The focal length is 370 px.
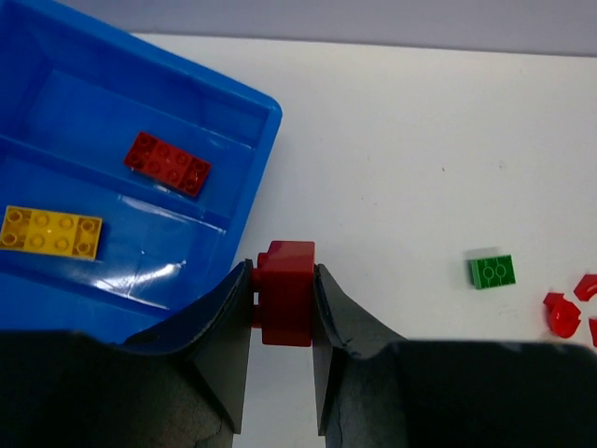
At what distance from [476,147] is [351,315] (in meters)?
0.401

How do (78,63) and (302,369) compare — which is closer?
(78,63)

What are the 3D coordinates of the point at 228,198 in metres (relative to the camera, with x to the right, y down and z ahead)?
(-0.062, -0.025, 0.329)

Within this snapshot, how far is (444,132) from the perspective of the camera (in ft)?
1.354

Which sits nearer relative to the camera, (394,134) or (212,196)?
(212,196)

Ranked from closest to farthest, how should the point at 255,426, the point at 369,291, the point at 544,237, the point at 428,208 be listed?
the point at 255,426 → the point at 369,291 → the point at 428,208 → the point at 544,237

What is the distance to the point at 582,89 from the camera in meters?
0.488

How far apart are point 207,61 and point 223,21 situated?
0.038 m

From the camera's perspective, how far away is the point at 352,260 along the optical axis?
0.359 metres

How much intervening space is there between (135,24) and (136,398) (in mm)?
364

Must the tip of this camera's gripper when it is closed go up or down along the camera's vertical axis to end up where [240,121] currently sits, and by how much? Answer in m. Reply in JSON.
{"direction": "up", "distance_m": 0.103}

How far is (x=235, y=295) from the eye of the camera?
10.6cm

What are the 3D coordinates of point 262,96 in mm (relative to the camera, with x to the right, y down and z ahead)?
(-25, -95, 267)

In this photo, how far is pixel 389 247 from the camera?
37.2 centimetres

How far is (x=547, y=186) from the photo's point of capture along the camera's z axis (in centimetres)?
44.5

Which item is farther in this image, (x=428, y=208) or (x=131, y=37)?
(x=428, y=208)

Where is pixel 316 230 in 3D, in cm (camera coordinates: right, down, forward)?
(1.9, 0.4, 35.3)

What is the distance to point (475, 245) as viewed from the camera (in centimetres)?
40.2

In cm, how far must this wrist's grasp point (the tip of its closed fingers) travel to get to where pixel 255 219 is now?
19.3

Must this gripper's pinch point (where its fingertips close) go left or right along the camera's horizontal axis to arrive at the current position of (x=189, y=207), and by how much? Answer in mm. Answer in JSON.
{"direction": "left", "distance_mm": 76}

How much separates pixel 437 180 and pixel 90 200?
0.342 meters

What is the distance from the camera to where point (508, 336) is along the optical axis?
39.8 cm

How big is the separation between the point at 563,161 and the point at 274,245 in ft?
1.558

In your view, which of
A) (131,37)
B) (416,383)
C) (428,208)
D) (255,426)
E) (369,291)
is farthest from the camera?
(428,208)

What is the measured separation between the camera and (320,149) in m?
0.367

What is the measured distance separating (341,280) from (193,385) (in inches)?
11.75

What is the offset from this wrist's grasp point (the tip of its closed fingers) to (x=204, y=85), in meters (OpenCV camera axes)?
(-0.060, -0.119, 0.112)
